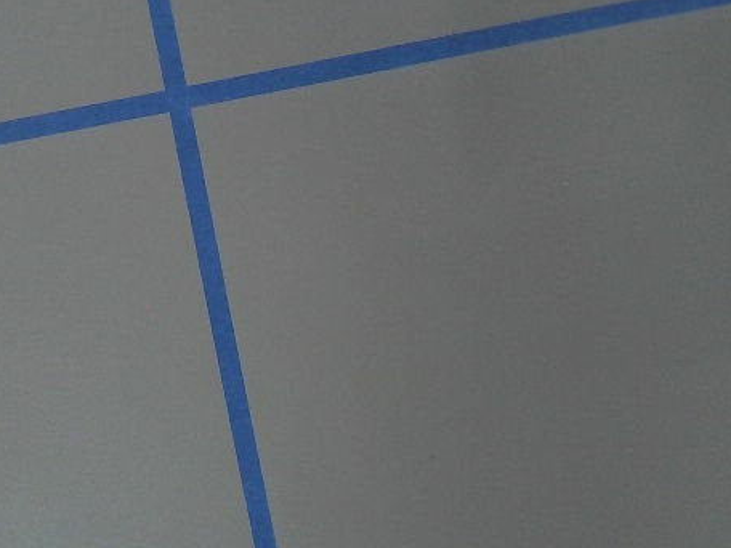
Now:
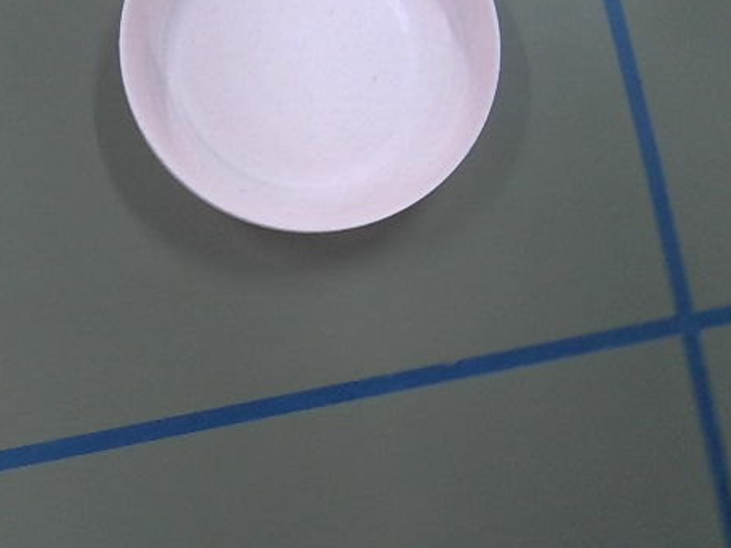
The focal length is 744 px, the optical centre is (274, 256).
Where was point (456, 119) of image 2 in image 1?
out of view
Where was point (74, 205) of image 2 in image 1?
out of view
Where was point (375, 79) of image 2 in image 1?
out of view
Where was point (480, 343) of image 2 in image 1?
out of view
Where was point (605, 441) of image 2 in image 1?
out of view
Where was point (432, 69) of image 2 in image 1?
out of view
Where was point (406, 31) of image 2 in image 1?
out of view
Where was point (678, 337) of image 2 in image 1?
out of view
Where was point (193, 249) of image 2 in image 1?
out of view
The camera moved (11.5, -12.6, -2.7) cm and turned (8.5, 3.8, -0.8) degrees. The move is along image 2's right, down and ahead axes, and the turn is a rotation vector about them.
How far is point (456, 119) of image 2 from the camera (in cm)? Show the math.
Match in image 1: out of view, so can't triangulate
Estimated depth ≈ 39.0 cm
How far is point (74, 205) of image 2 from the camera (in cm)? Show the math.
Match in image 1: out of view, so can't triangulate
Estimated depth ≈ 38.3 cm
